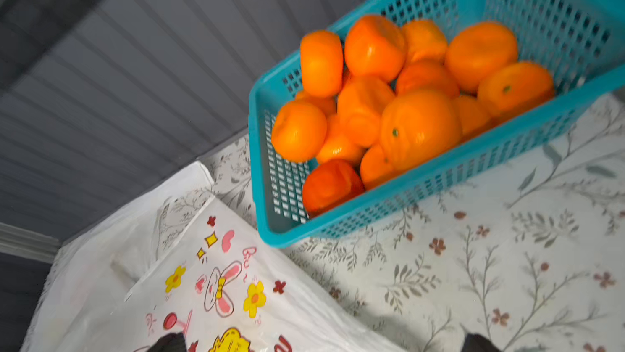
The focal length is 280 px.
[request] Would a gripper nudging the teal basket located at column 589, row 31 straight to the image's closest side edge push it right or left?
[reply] right
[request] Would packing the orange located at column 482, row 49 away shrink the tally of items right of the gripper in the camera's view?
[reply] yes
